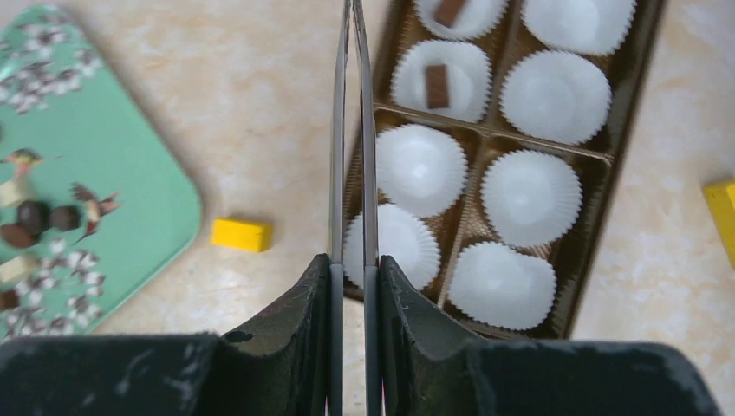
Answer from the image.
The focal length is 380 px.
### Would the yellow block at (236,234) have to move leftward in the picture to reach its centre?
no

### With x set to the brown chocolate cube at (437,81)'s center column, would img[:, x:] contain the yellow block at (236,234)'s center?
no

